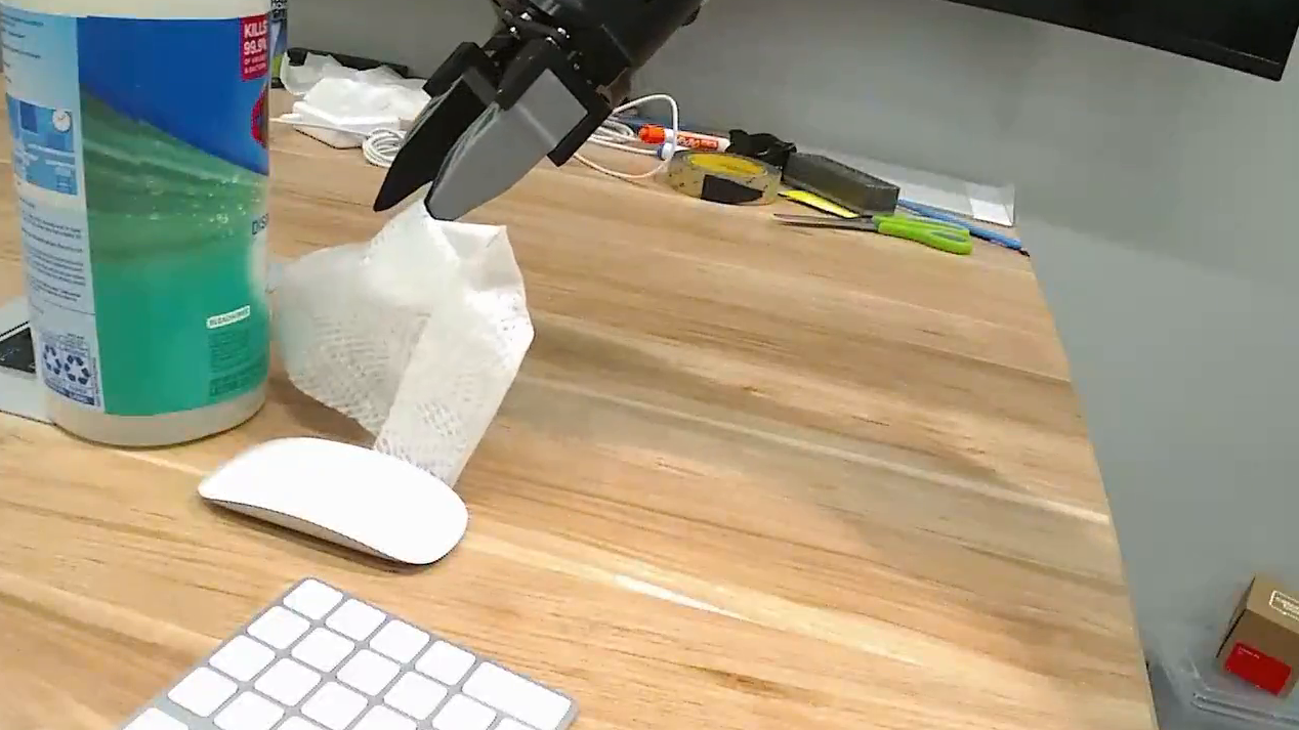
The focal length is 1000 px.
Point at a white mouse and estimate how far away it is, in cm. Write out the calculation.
Location: (335, 490)
Edges: (233, 457), (464, 531)
Size in the image = √((464 − 233)² + (531 − 457)²) = 243 px
True size ≈ 10.6 cm
Depth = focal length × true size ÷ size in the image = 1000 × 10.6 ÷ 243 = 43.6 cm
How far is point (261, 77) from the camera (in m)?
0.40
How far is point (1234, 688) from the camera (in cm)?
130.8
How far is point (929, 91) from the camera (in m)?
1.18
